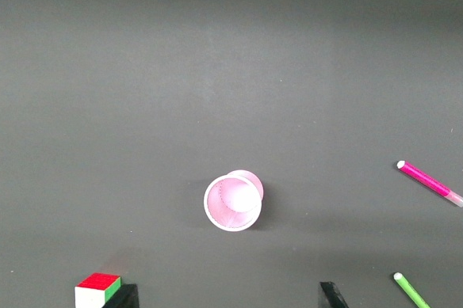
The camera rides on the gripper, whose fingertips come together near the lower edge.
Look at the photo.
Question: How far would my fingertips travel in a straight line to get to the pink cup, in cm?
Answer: 40.5

